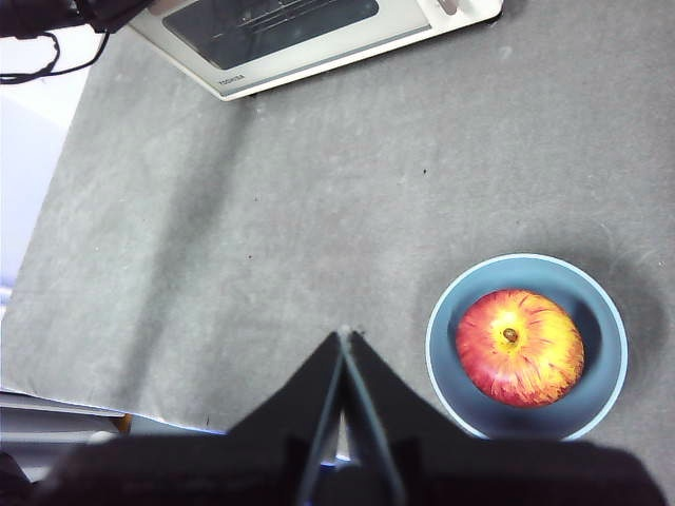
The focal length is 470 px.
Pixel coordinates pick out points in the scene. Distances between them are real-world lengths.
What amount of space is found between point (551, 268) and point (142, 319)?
49.4 cm

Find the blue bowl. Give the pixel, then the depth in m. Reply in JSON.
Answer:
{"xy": [606, 349], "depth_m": 0.292}

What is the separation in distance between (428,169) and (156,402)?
0.394 meters

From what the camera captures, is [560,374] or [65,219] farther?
[65,219]

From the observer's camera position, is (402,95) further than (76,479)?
Yes

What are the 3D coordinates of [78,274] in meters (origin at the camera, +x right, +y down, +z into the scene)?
(-0.407, 0.035, 0.727)

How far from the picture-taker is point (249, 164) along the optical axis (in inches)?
23.18

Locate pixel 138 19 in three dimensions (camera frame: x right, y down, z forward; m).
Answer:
(-0.212, -0.237, 0.487)

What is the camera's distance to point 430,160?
1.457 ft

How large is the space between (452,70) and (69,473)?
18.78 inches

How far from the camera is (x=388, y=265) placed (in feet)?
1.420

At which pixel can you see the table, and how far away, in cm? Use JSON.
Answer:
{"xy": [263, 231], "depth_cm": 53.7}

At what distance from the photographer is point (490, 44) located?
0.448 metres

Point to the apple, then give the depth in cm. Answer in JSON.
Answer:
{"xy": [519, 349], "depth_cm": 28.6}

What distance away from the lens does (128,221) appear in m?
0.699

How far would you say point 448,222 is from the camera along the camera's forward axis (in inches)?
16.29

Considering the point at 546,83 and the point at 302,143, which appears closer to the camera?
the point at 546,83

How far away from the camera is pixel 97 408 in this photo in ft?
1.976

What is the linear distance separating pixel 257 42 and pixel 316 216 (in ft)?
0.641

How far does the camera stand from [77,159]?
86.4cm
